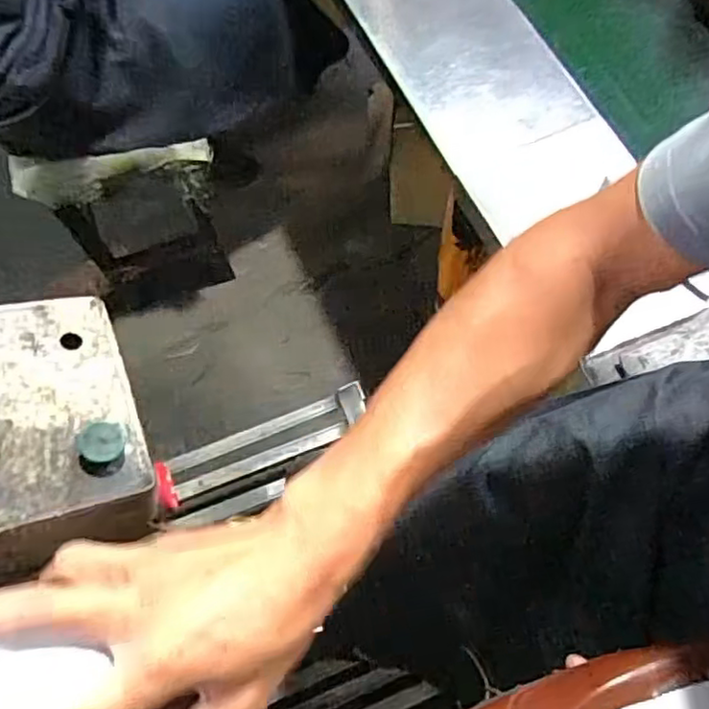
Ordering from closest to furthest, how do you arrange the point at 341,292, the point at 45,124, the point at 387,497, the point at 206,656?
the point at 206,656
the point at 387,497
the point at 45,124
the point at 341,292

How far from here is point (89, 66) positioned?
1054mm

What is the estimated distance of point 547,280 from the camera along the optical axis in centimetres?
35.9

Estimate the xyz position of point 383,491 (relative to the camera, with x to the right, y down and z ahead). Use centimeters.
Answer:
(1.6, 7.3, 34.3)

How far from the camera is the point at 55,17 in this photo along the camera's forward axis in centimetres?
99.6

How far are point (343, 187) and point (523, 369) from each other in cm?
132.9

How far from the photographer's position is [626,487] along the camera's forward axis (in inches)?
22.23

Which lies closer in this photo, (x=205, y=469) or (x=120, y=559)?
(x=120, y=559)

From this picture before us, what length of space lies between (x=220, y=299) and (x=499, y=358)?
1287 millimetres

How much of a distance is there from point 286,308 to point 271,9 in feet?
2.201

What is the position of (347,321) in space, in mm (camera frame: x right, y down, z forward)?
(-14, -79, 1577)

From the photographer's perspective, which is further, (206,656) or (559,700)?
(559,700)

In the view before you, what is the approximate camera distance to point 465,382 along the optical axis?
357 mm

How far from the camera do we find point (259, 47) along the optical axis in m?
1.144

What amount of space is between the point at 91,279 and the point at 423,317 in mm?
806

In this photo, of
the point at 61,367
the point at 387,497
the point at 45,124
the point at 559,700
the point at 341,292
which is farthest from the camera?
the point at 341,292

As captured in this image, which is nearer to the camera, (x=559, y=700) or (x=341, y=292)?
(x=559, y=700)

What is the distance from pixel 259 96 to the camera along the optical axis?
3.950ft

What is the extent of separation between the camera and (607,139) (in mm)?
834

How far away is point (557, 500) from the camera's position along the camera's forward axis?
0.576m

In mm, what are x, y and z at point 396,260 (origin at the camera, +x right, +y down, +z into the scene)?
(109, -237, 1625)

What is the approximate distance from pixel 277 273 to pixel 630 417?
115.0cm

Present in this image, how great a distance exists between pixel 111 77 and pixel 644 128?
842 millimetres
